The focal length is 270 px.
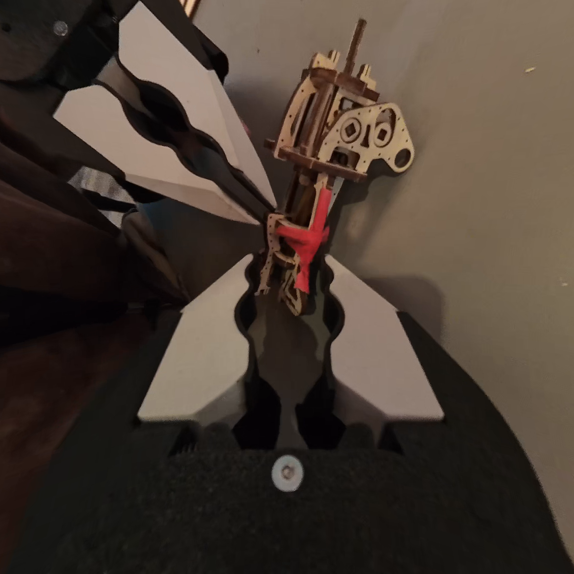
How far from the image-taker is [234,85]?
0.672ft

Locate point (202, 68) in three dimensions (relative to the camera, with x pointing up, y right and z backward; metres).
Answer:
(0.096, -0.037, -0.120)

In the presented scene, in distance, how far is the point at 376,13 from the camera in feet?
0.443

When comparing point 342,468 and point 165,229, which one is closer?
point 342,468

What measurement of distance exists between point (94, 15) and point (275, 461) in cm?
18.3

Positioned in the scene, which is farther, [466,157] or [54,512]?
[466,157]

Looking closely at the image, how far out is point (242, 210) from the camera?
0.131 m

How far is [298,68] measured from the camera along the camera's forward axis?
16.7 centimetres

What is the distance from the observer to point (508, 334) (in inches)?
4.08

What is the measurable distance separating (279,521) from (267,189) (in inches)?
4.83

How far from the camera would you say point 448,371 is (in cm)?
7.2

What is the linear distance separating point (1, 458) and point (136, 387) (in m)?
0.137

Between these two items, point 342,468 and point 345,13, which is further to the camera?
point 345,13

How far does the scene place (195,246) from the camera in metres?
0.240

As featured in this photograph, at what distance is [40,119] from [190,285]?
14.4 cm

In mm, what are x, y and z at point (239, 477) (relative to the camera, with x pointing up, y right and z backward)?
(-34, -8, -49)

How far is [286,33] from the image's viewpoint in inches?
6.79

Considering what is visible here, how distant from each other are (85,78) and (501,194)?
19.3 cm

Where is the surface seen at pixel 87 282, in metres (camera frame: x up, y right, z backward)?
(0.003, -0.165, -0.229)

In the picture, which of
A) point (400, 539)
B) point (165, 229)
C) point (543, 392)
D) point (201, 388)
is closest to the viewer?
point (400, 539)

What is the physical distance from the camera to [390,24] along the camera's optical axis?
131 millimetres

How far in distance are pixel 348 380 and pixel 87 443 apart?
0.060 meters

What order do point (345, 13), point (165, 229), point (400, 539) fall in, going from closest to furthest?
point (400, 539) < point (345, 13) < point (165, 229)
